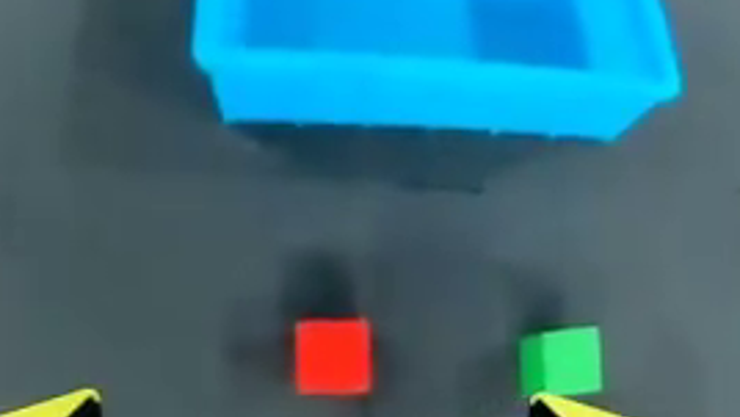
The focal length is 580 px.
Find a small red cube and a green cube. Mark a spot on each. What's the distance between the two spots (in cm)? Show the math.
Small red cube: pixel (335, 365), depth ≈ 23.5 cm
Green cube: pixel (561, 360), depth ≈ 23.9 cm
Difference across the image ≈ 10.3 cm
Depth difference = 23.9 - 23.5 = 0.4 cm
Straight-line distance = √(difference across the image² + depth difference²) = √(10.3² + 0.4²) = 10.3 cm
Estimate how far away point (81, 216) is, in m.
0.278
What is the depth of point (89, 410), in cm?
10.2
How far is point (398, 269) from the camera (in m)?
0.278
